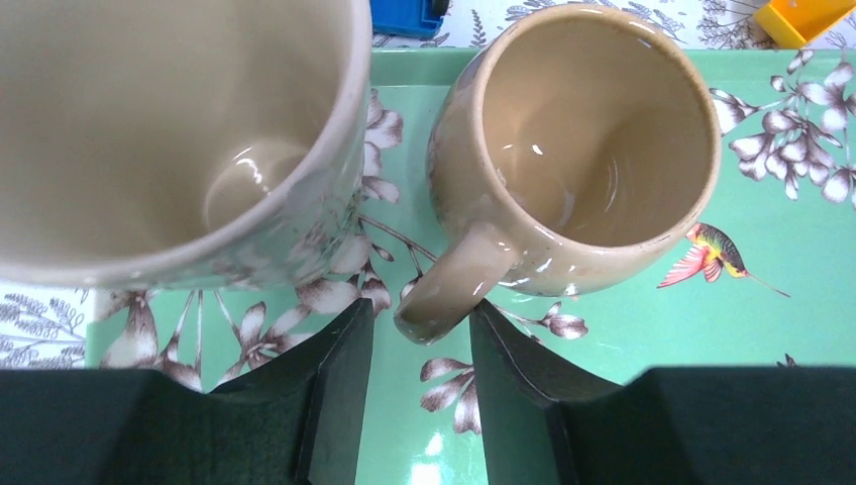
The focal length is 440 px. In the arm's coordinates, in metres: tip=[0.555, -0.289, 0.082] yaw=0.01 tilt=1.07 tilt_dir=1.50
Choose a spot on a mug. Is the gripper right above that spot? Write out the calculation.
Mug: at (574, 141)
Spot straight below the gripper: (423, 301)
Error right in the picture ~ 0.064 m
Error up in the picture ~ 0.066 m
Picture right, in the arm's axes = (cos(yaw), sin(yaw)) = (cos(0.01), sin(0.01)) = (1.000, 0.010)
Picture up, in the arm's axes = (-sin(yaw), cos(yaw)) = (-0.010, 1.000)
Move = error right * picture right + error up * picture up = 0.064 * (1.000, 0.010) + 0.066 * (-0.010, 1.000) = (0.063, 0.067) m
New position = tip + move = (0.555, -0.289) + (0.063, 0.067) = (0.618, -0.222) m
Distance to move = sqrt(0.063**2 + 0.067**2) = 0.092 m
Lined up (within 0.02 m)? 0.092 >= 0.02, so no
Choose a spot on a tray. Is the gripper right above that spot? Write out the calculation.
Tray: at (628, 327)
Spot straight below the gripper: (423, 301)
Error right in the picture ~ 0.112 m
Error up in the picture ~ -0.009 m
Picture right, in the arm's axes = (cos(yaw), sin(yaw)) = (cos(0.01), sin(0.01)) = (1.000, 0.010)
Picture up, in the arm's axes = (-sin(yaw), cos(yaw)) = (-0.010, 1.000)
Move = error right * picture right + error up * picture up = 0.112 * (1.000, 0.010) + (-0.009) * (-0.010, 1.000) = (0.112, -0.008) m
New position = tip + move = (0.555, -0.289) + (0.112, -0.008) = (0.667, -0.297) m
Distance to move = sqrt(0.112**2 + (-0.008)**2) = 0.112 m
Lined up (within 0.02 m)? 0.112 >= 0.02, so no
